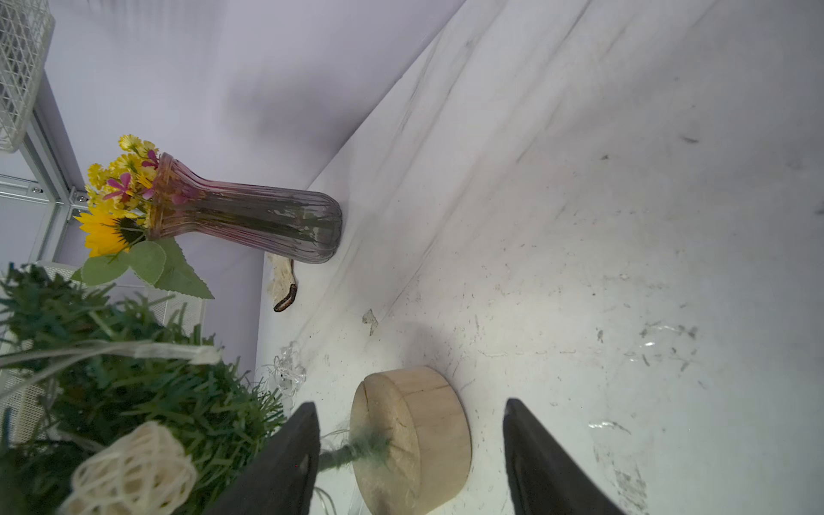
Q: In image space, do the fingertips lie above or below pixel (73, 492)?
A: The fingertips appear above pixel (73, 492) in the image.
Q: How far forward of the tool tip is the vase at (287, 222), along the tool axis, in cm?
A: Along where the gripper points, the separation between its tips and the vase at (287, 222) is 30.1cm.
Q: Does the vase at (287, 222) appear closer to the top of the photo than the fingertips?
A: Yes.
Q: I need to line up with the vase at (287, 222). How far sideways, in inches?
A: Lining my fingers up with the vase at (287, 222) takes a sideways move of 6.5in left.
